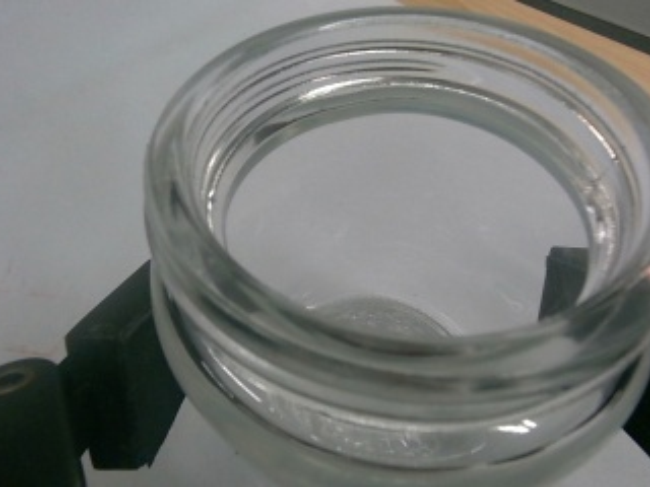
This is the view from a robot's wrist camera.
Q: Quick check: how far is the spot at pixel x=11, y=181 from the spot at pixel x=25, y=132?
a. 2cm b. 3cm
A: b. 3cm
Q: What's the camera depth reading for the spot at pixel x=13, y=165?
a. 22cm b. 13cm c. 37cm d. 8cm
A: a. 22cm
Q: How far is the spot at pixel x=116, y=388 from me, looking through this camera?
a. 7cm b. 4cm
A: a. 7cm
